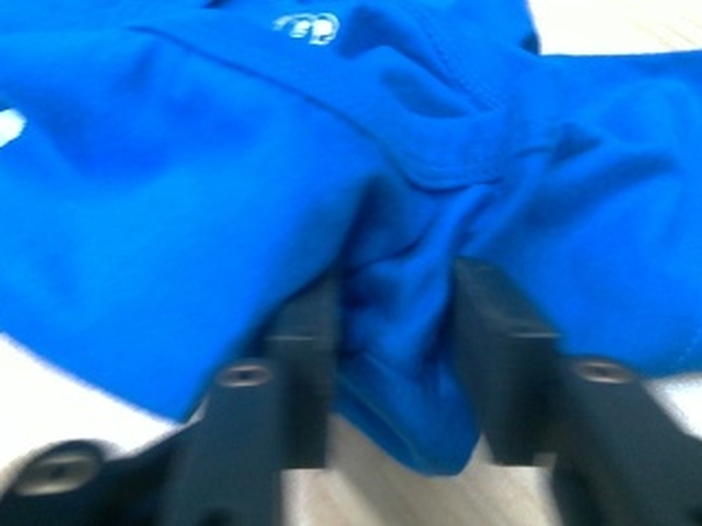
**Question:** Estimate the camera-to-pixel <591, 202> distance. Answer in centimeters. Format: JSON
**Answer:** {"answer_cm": 10.1}

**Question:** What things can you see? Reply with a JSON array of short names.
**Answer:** ["blue garment", "dark gripper fingers", "light-coloured surface"]

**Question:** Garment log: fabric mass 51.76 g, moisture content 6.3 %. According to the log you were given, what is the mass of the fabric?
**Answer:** The fabric's mass is 51.76 g.

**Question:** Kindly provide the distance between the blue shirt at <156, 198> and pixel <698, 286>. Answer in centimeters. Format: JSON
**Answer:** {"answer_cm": 11.2}

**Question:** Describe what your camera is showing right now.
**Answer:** A crumpled blue garment lies on a pale surface, with part of it bunched between two dark gripper fingers.

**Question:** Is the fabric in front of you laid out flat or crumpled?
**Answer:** Crumpled

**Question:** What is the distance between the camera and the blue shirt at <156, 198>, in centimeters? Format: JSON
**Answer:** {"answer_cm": 10.2}

